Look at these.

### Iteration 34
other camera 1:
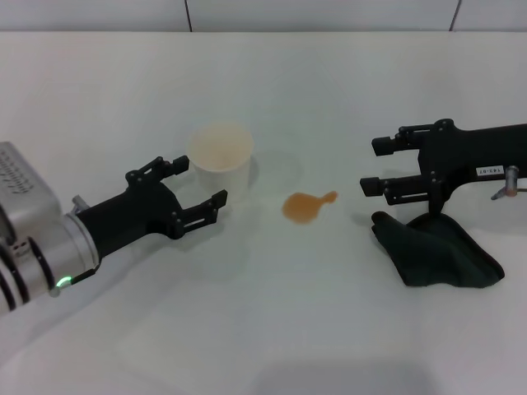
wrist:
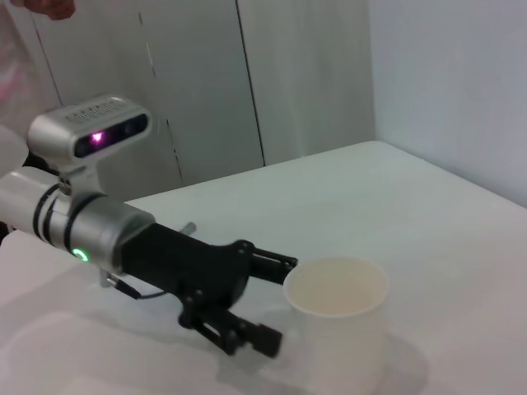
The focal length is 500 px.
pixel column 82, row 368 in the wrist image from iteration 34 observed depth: 42.6 cm

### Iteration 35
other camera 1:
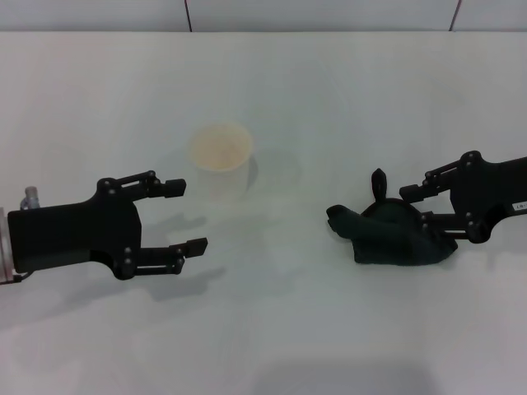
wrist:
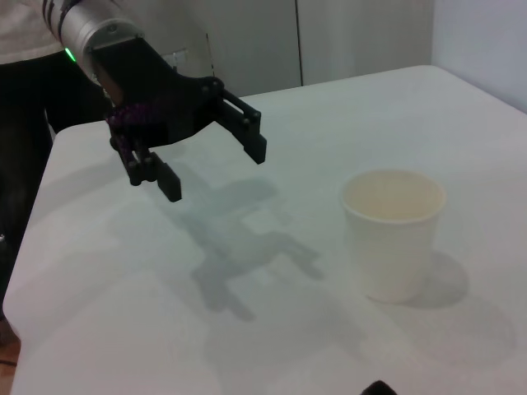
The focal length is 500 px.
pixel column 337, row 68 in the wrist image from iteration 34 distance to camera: 111.3 cm
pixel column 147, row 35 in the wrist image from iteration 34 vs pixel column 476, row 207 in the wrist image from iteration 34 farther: pixel column 147, row 35 in the wrist image from iteration 34
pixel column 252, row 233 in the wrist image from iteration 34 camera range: 60.7 cm
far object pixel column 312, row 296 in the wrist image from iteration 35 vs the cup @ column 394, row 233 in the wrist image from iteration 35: pixel column 312, row 296 in the wrist image from iteration 35
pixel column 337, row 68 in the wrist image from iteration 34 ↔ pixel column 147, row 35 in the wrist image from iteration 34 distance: 70.2 cm
